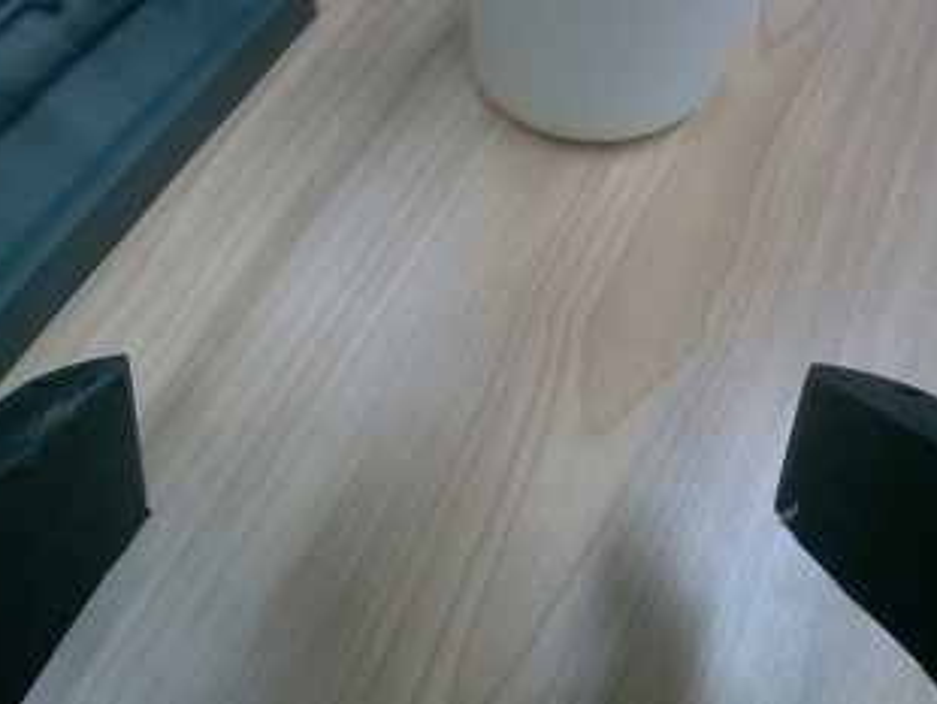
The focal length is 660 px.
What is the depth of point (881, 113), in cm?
16.2
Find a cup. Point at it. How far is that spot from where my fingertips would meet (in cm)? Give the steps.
Where the fingertips would meet: pixel (455, 406), depth ≈ 11.4 cm
Cup: pixel (596, 67), depth ≈ 14.4 cm
Ahead = object depth − fingertip depth = 14.4 − 11.4 = 3.0 cm
Right of the fingertips ≈ 3.4 cm
Down from the fingertips ≈ -7.3 cm
Total distance = √(ahead² + right² + down²) = √(3.0² + 3.4² + (-7.3)²) = 8.6 cm
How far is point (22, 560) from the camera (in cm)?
6.4
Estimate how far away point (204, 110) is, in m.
0.17
